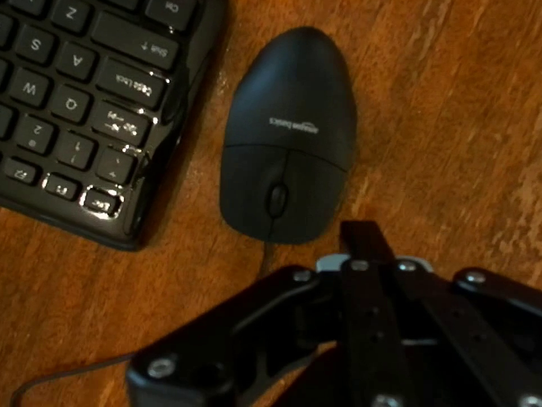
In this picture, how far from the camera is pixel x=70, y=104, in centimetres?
18.9
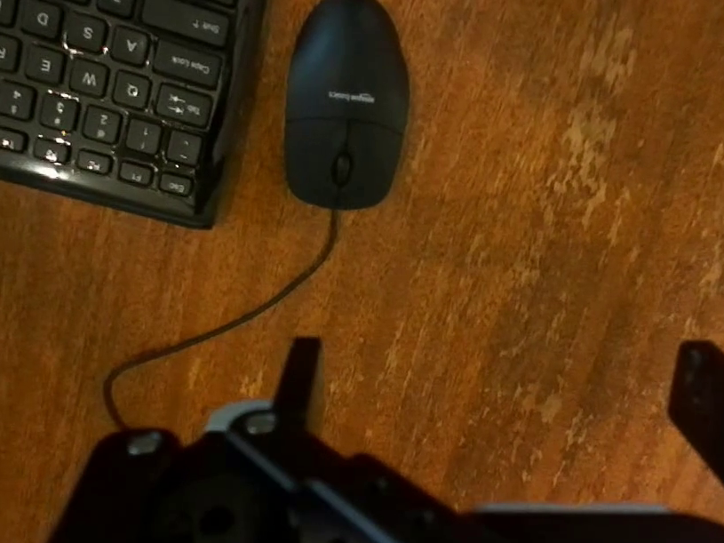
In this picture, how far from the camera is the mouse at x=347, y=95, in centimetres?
30.9
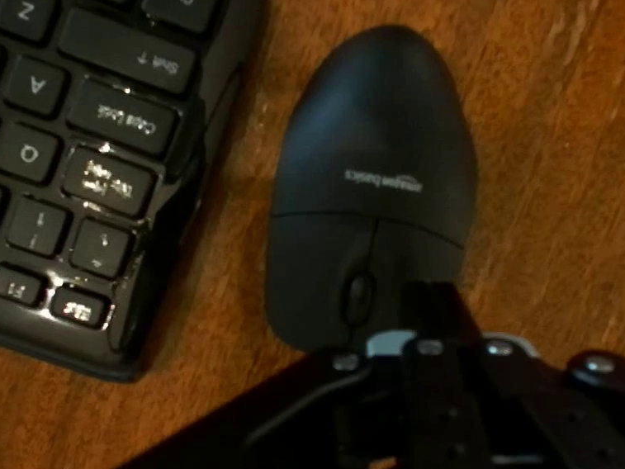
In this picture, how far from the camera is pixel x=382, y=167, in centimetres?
16.8
